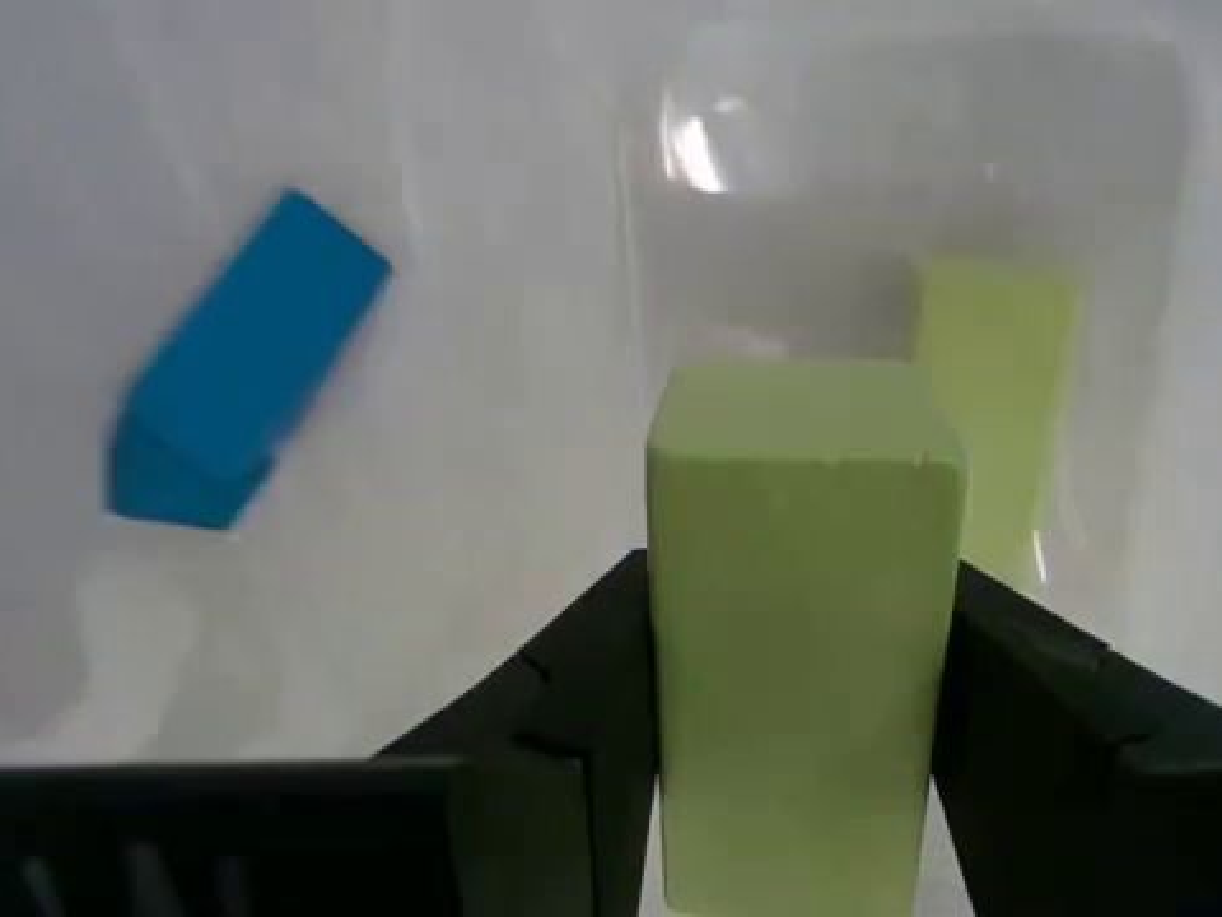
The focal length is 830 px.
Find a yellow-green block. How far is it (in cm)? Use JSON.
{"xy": [805, 449], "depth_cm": 7.7}
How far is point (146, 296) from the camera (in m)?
0.21
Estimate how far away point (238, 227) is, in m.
0.20
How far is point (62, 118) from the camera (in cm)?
20.0
